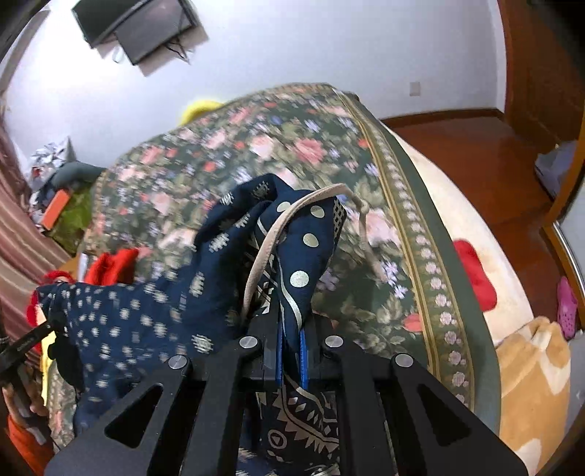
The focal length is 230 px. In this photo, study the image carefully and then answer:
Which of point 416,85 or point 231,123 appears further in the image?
point 416,85

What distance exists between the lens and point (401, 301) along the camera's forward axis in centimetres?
17.6

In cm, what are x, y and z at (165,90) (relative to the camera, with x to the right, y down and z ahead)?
(-66.4, -83.5, 90.9)

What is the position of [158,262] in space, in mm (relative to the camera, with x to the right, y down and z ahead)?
(-161, 25, 253)

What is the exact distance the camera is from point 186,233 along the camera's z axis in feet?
0.84

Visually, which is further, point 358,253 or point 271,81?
point 271,81

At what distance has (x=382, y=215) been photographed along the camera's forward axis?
248 mm

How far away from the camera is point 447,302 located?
0.502ft

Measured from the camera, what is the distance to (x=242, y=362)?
0.07 m

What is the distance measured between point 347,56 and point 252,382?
4.367 feet

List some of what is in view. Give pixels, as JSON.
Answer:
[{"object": "beige drawstring", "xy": [271, 237]}]

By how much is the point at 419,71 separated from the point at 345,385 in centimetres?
153.0

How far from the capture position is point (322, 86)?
47.7 centimetres

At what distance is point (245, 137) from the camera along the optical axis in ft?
1.12

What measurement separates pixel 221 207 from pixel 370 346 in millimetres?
152

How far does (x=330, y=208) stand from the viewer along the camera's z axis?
0.12 metres

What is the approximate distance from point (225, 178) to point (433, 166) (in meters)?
0.34

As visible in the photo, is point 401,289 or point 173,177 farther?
point 173,177
